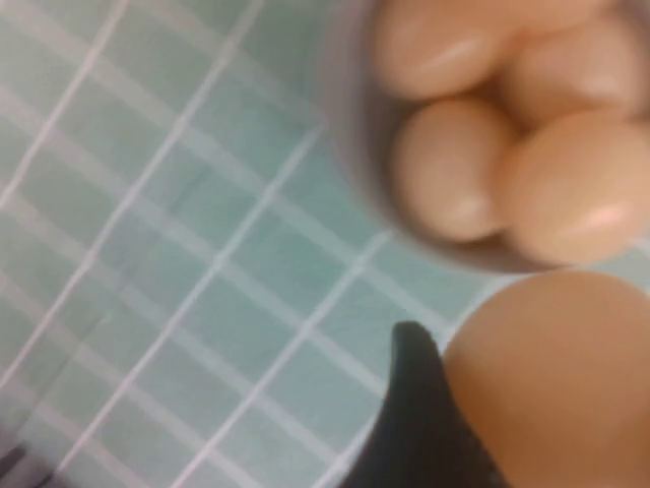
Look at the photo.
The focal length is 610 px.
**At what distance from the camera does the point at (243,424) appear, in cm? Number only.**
28.1

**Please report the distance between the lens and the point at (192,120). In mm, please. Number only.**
264

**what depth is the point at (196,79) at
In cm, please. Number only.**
26.1

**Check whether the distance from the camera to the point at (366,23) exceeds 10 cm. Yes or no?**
Yes.

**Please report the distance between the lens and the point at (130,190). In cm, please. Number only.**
27.3

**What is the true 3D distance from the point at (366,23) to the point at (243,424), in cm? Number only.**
17.9

